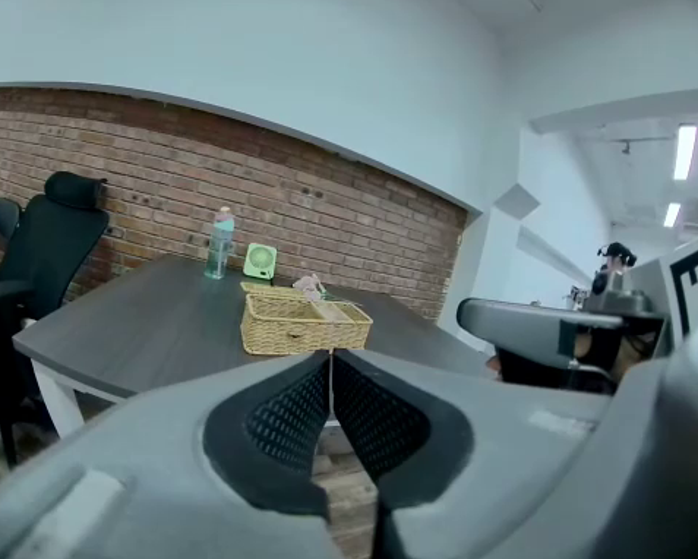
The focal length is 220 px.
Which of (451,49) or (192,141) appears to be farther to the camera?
(451,49)

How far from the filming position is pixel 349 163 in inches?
41.15

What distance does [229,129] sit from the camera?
0.784 metres

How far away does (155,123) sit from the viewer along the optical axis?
63.9 centimetres

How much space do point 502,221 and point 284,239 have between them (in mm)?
1455

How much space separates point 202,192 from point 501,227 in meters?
1.826

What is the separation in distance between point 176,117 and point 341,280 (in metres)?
1.180

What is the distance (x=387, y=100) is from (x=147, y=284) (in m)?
1.286

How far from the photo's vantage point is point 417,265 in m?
1.397

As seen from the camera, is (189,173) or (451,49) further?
(451,49)

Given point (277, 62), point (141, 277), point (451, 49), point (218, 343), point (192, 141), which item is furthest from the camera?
point (451, 49)

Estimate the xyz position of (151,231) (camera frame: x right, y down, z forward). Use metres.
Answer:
(-0.914, -0.187, 0.786)

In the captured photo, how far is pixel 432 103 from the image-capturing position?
982 mm

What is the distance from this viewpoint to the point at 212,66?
56.1 cm

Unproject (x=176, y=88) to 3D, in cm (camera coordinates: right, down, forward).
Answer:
(-71.3, -75.8, 53.9)

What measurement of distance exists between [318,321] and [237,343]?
188 millimetres

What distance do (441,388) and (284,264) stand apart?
1066mm

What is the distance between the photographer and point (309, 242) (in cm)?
109.1

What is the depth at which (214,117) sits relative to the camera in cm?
73.9

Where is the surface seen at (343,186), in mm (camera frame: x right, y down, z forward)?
(-28, -480, 1071)

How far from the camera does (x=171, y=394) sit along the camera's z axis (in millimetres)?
60

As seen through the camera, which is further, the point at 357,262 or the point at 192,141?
the point at 357,262

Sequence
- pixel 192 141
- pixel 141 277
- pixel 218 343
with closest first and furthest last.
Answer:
pixel 218 343 < pixel 141 277 < pixel 192 141
